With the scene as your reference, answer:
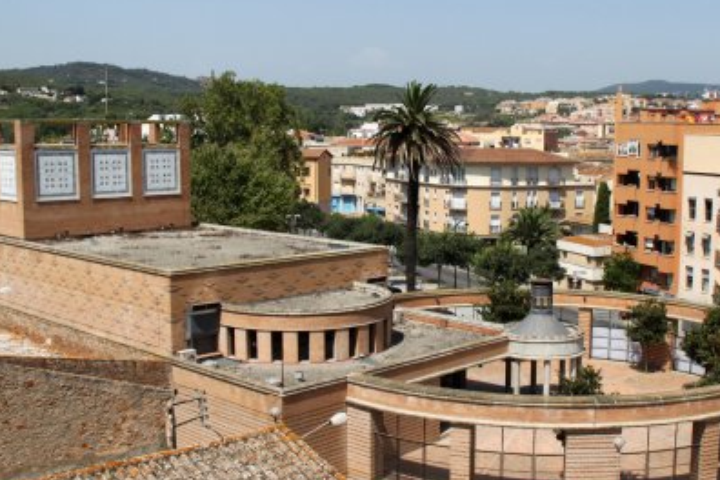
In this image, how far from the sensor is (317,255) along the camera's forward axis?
4089 centimetres

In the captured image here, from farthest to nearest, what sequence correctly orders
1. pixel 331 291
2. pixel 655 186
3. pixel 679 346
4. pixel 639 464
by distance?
pixel 655 186 > pixel 679 346 > pixel 331 291 > pixel 639 464

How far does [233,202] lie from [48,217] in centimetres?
2776

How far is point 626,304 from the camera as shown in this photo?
5200 cm

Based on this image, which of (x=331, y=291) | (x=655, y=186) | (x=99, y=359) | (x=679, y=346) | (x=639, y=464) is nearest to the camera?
(x=99, y=359)

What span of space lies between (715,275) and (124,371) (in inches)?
1815

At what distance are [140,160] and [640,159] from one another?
41.5 m

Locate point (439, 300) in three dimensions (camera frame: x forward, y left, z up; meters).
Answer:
(52.64, -4.27, -3.29)

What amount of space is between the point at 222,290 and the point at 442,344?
9568mm

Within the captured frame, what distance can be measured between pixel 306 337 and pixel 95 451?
10352 millimetres

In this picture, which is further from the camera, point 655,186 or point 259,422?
point 655,186

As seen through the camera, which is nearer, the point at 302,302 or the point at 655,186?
the point at 302,302

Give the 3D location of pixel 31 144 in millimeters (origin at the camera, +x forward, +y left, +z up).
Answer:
(43820, 14267, 4154)

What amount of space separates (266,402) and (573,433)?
391 inches

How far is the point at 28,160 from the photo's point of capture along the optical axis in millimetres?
43887

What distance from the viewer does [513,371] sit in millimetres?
41716

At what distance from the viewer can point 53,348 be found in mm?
33566

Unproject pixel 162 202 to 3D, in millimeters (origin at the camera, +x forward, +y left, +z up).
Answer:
(49317, 9739, 1840)

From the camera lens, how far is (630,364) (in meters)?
51.8

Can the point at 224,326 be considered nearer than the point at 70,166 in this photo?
Yes

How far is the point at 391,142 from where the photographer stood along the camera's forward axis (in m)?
52.3

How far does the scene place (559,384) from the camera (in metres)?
41.6

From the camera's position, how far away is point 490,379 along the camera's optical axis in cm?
4789
